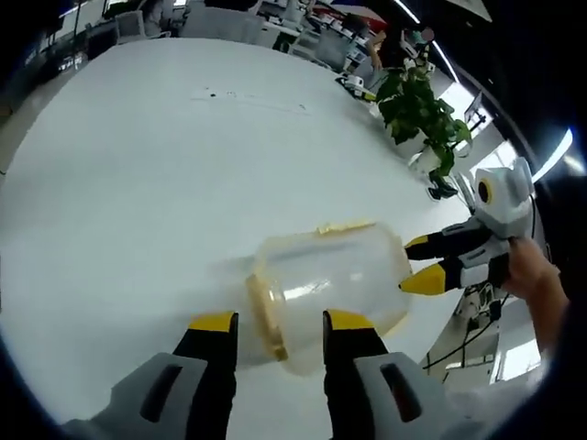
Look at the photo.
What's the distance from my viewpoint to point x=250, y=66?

42.3 centimetres.

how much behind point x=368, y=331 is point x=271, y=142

21.0 centimetres.

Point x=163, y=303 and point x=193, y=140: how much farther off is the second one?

9.0 centimetres.

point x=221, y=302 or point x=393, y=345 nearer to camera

Point x=221, y=302.

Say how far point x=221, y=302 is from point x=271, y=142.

24.2 centimetres.

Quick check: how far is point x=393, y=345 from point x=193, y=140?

42.0 centimetres.

